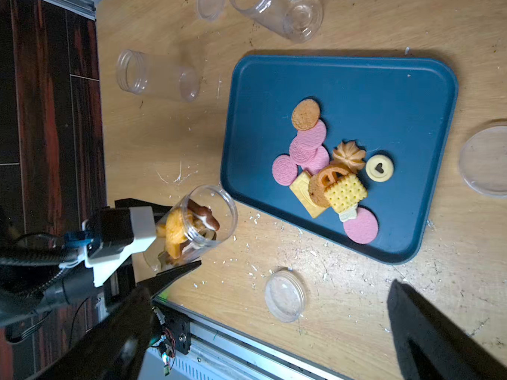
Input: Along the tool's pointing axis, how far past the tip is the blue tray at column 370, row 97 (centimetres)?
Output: About 24.2 cm, forward only.
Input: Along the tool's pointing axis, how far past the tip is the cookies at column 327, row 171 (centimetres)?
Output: About 21.3 cm, forward only.
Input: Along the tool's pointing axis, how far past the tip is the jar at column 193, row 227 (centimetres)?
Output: About 14.0 cm, forward only.
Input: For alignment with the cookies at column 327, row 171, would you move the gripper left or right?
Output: Right, no doubt.
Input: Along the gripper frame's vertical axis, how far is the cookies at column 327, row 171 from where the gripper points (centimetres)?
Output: Move the gripper 6.8 cm down.
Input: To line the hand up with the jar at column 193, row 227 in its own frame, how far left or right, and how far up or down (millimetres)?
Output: It's 79 mm left and 90 mm down.
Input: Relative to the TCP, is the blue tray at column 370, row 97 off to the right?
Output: yep
